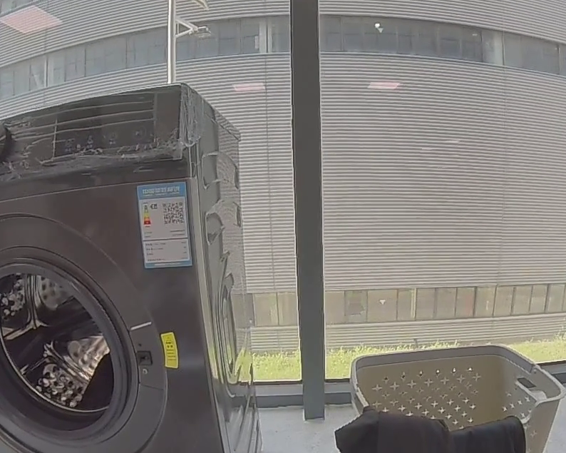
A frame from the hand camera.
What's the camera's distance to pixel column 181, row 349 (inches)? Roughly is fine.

20

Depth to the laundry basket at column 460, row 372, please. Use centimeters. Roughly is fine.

73

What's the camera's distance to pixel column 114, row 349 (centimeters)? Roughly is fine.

52

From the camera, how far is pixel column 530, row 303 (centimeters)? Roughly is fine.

111

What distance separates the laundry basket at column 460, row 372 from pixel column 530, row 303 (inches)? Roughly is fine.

24

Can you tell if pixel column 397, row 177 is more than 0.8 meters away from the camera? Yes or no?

Yes.

